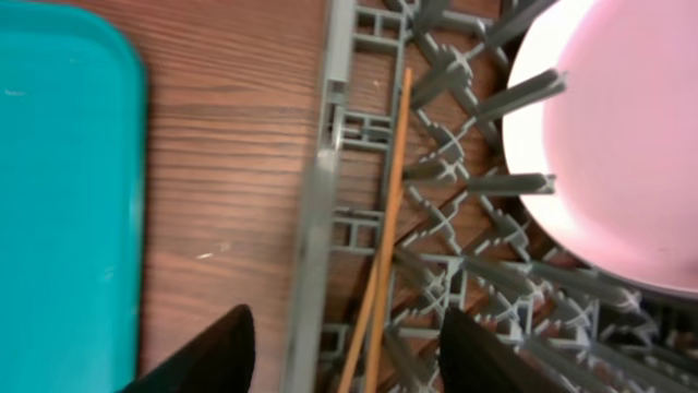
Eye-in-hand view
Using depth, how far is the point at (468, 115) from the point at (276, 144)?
About 13.8 cm apart.
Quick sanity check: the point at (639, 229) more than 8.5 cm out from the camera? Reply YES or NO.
YES
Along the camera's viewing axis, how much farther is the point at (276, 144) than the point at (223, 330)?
Estimated 17.1 cm.
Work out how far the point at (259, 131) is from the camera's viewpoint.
It's roughly 24.6 cm from the lens.
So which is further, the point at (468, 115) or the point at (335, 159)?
It's the point at (468, 115).
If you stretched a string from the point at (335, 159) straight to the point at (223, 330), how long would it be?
About 8.8 cm apart.
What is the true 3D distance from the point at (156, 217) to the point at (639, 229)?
My estimate is 27.3 cm.
